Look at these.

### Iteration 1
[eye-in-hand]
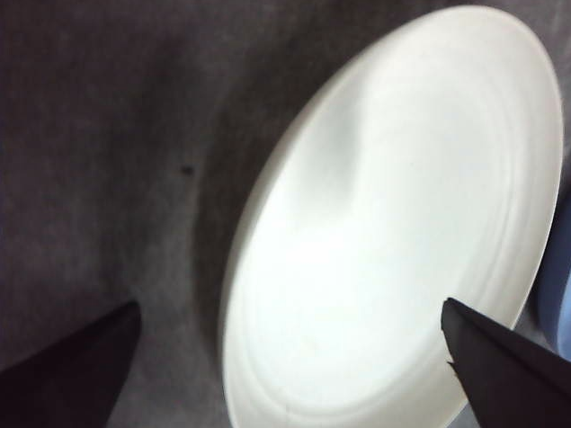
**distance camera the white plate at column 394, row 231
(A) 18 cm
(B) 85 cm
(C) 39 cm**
(A)


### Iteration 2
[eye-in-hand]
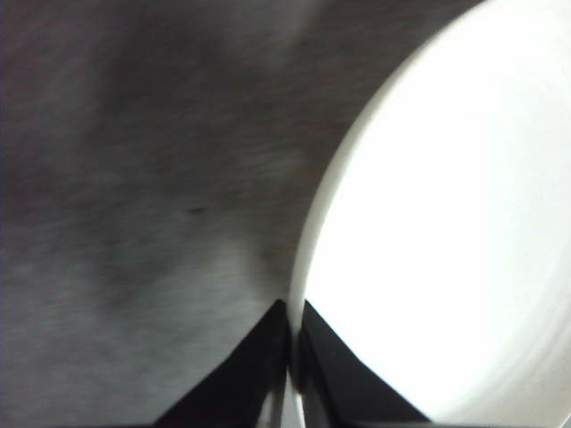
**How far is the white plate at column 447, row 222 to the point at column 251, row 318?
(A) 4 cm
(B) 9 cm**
(B)


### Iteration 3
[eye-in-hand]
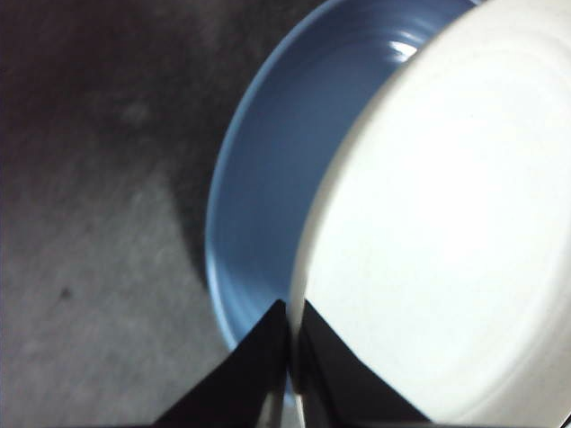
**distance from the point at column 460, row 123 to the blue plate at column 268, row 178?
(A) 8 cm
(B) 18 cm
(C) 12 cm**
(A)


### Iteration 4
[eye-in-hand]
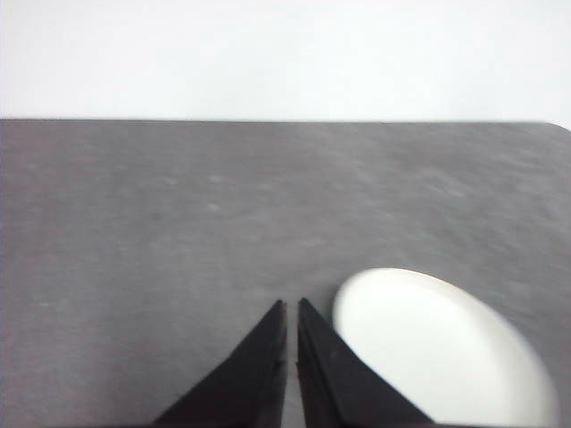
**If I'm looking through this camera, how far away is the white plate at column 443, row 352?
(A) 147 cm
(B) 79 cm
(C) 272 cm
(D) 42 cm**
(D)

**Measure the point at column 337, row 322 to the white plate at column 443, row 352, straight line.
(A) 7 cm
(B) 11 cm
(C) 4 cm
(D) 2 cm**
(B)

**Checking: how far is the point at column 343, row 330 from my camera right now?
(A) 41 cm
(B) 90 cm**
(A)

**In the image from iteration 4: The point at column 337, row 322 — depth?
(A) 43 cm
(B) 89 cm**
(A)

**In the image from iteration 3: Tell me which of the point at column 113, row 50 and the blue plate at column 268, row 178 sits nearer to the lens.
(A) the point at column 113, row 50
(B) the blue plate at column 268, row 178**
(A)

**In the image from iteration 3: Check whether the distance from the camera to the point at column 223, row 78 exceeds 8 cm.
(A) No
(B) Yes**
(B)

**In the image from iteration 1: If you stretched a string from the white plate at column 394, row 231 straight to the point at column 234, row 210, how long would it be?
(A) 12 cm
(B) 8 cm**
(B)

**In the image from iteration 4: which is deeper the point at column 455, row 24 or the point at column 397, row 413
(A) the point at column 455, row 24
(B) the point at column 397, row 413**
(A)

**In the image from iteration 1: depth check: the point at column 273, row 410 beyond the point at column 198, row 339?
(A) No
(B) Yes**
(B)

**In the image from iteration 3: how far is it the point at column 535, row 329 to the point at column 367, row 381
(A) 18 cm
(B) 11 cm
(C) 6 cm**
(A)

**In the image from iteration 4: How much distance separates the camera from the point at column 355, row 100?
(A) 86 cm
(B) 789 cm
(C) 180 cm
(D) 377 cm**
(A)

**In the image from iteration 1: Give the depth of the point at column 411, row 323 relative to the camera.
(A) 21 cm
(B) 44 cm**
(A)

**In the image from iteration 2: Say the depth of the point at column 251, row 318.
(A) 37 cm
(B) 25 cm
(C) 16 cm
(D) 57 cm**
(C)

